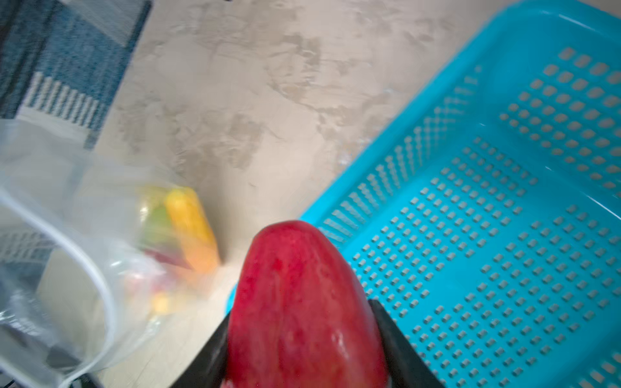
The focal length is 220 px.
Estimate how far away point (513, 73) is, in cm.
18.5
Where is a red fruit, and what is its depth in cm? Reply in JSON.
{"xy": [305, 333], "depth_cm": 6.4}
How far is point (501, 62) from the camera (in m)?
0.179
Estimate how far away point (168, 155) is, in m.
0.409
